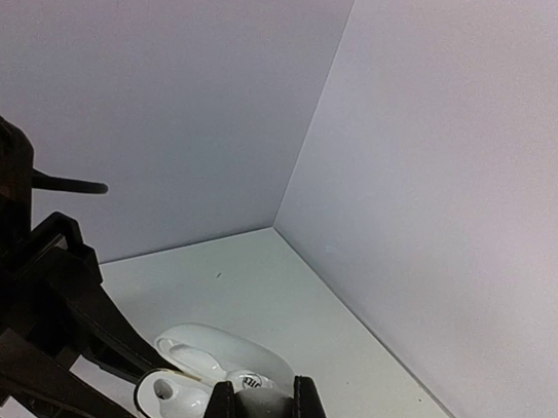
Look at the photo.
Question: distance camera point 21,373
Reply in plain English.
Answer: From where the picture was taken, point 21,373 is about 9.4 cm away.

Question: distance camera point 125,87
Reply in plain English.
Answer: From where the picture was taken, point 125,87 is about 42.3 cm away.

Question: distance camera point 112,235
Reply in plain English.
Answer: From where the picture was taken, point 112,235 is about 55.3 cm away.

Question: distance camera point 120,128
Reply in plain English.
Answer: From where the picture was taken, point 120,128 is about 45.4 cm away.

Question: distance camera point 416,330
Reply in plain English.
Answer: From where the picture was taken, point 416,330 is about 57.7 cm away.

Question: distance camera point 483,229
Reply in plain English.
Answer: From where the picture was taken, point 483,229 is about 46.4 cm away.

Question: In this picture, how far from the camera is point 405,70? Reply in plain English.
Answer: Seen from the camera, point 405,70 lies at a depth of 51.8 cm.

